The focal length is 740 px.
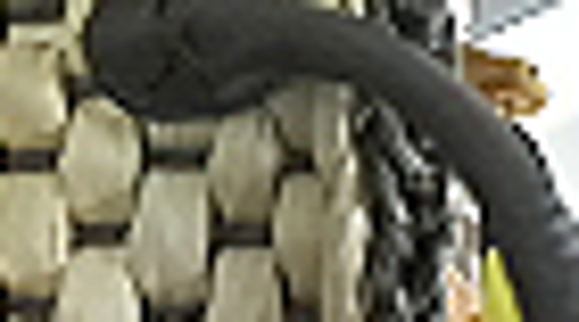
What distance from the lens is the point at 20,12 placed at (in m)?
0.144

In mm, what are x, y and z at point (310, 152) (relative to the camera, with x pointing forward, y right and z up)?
(134, 3, 2)

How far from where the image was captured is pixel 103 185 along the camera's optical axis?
14.3 cm

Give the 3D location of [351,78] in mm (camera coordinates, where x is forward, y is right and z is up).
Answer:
(113, 9, 13)

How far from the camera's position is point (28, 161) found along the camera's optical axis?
146 millimetres

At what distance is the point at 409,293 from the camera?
0.129 metres

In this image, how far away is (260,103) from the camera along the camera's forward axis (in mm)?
135

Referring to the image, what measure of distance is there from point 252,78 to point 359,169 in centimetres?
2.4

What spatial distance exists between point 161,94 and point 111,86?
0.034 feet

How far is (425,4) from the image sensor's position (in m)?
0.127

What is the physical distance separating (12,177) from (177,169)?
0.117 ft

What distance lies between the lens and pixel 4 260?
0.488 ft

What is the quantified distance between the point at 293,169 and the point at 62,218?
48mm

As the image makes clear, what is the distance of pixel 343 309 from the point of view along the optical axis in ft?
0.426

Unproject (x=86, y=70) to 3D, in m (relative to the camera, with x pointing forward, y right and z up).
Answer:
(0.141, -0.039, 0.018)

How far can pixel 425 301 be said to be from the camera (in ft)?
0.422
